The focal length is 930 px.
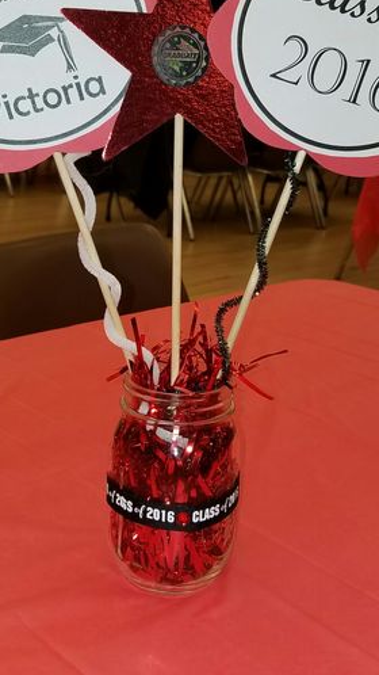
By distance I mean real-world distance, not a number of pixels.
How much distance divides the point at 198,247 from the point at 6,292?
4.04 metres

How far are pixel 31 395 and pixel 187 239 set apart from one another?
4.63m

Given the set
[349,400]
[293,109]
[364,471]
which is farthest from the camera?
[349,400]

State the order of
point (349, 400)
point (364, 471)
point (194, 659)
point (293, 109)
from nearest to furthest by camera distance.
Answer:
point (194, 659) → point (293, 109) → point (364, 471) → point (349, 400)

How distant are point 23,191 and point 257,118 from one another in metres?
7.01

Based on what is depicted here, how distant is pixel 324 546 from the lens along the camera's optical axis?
0.79 meters

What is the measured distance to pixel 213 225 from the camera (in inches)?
243

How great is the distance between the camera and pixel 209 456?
0.69 meters

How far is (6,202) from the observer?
7.03 metres

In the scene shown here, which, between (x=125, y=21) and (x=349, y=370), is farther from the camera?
(x=349, y=370)

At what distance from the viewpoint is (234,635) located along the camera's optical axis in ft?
2.19

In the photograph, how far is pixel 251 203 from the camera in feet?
20.4

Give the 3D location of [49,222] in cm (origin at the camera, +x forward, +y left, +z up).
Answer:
(621, 94, 77)

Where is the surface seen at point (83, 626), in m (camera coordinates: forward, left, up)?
(0.67, 0.08, -0.20)

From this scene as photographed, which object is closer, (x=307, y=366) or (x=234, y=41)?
(x=234, y=41)

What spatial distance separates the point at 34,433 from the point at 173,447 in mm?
349

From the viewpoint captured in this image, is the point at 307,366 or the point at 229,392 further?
the point at 307,366

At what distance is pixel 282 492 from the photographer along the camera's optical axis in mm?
880

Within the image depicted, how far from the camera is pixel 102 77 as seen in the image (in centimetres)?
74

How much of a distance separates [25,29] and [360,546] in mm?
503

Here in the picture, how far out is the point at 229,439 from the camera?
0.70 meters

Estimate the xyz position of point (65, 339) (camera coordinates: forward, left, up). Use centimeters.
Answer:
(128, 17, 0)

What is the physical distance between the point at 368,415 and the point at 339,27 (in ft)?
1.55
